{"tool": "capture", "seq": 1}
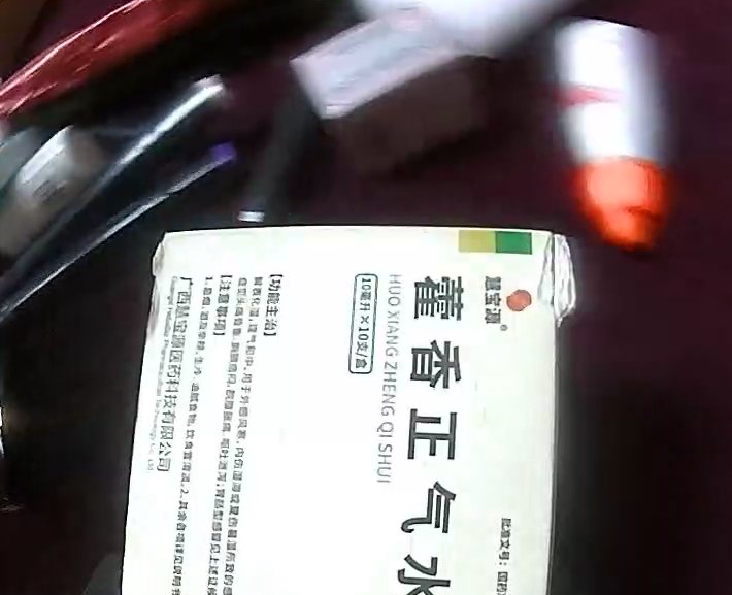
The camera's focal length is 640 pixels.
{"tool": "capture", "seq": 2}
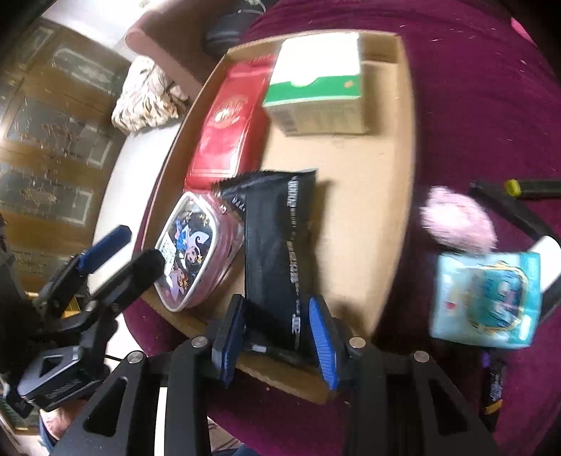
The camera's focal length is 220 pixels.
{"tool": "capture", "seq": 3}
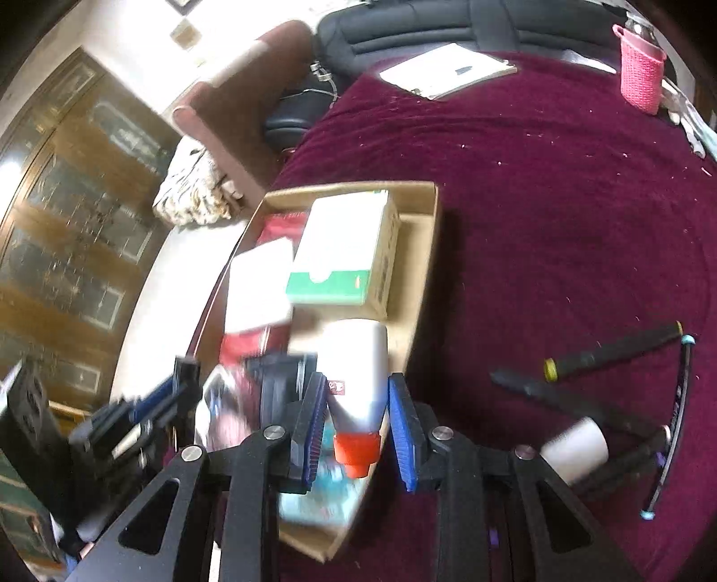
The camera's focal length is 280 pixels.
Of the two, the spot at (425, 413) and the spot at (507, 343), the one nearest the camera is the spot at (425, 413).
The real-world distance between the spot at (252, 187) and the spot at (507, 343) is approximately 140.5cm.
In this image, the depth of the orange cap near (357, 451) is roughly 10.4cm.
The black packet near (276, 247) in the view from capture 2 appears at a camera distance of 12.0cm.
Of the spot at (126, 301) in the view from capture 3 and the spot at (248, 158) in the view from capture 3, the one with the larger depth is the spot at (126, 301) in the view from capture 3.
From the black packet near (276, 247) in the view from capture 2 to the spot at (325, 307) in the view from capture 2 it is 4.2cm.
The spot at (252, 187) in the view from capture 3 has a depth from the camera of 125.0cm.
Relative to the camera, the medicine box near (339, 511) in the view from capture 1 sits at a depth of 9.3cm.
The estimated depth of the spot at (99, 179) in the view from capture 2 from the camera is 198.6cm.
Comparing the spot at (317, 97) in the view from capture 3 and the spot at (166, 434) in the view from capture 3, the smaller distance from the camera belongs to the spot at (166, 434) in the view from capture 3.
